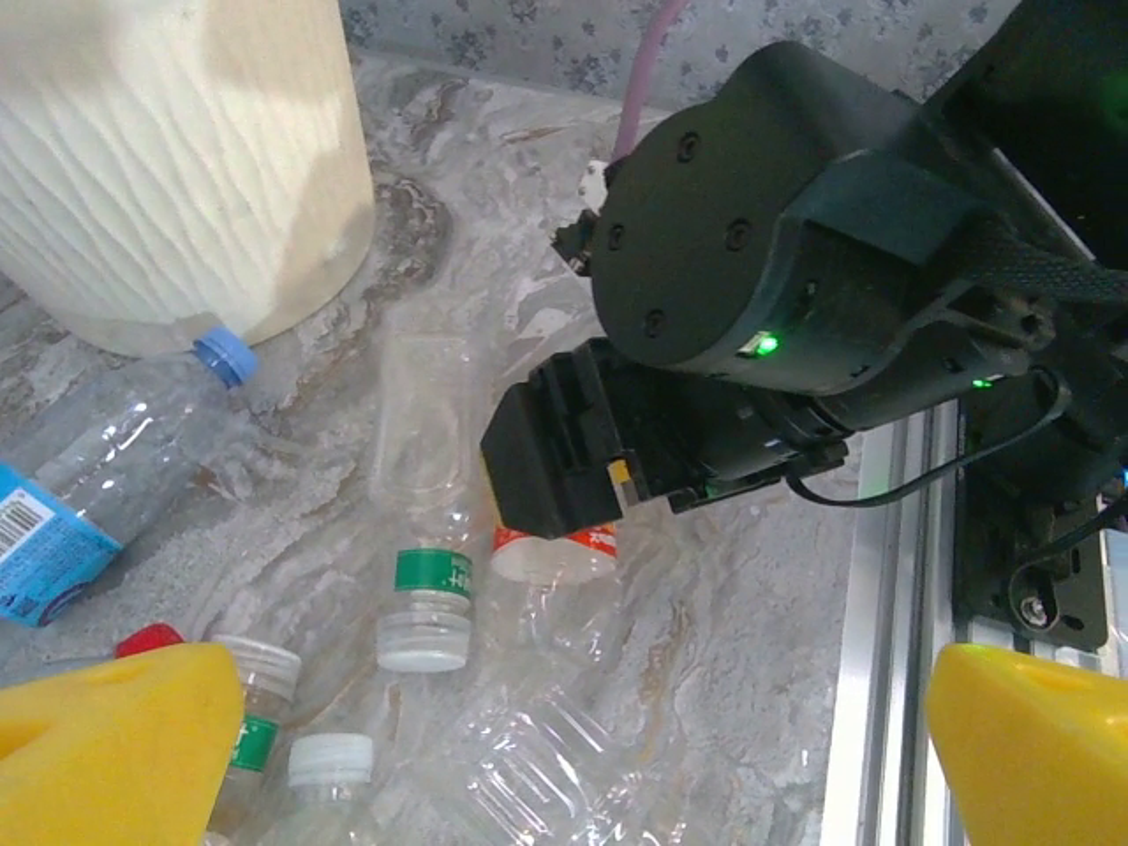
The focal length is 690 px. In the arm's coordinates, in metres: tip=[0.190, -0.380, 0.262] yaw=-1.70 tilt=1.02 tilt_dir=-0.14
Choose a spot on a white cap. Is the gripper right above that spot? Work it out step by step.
White cap: pixel (323, 758)
Where the gripper would land: (577, 813)
Offset right in the picture ≈ -0.099 m
Offset up in the picture ≈ 0.015 m
Picture right, in the arm's axes = (cos(yaw), sin(yaw)) = (cos(-1.70), sin(-1.70)) = (-0.129, -0.992)
Picture up, in the arm's axes = (-sin(yaw), cos(yaw)) = (0.992, -0.129)
Move = offset right * picture right + offset up * picture up = -0.099 * (-0.129, -0.992) + 0.015 * (0.992, -0.129) = (0.028, 0.096) m
New position = tip + move = (0.190, -0.380) + (0.028, 0.096) = (0.218, -0.284) m
Length of the move = sqrt(0.028^2 + 0.096^2) = 0.100 m
Lined up (within 0.02 m)? 0.100 >= 0.02, so no
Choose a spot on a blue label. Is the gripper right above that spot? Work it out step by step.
Blue label: pixel (53, 554)
Where the gripper would land: (577, 813)
Offset right in the picture ≈ -0.230 m
Offset up in the picture ≈ 0.094 m
Picture right, in the arm's axes = (cos(yaw), sin(yaw)) = (cos(-1.70), sin(-1.70)) = (-0.129, -0.992)
Picture up, in the arm's axes = (-sin(yaw), cos(yaw)) = (0.992, -0.129)
Move = offset right * picture right + offset up * picture up = -0.230 * (-0.129, -0.992) + 0.094 * (0.992, -0.129) = (0.123, 0.216) m
New position = tip + move = (0.190, -0.380) + (0.123, 0.216) = (0.313, -0.164) m
Length of the move = sqrt(0.123^2 + 0.216^2) = 0.249 m
Lined up (within 0.02 m)? 0.249 >= 0.02, so no
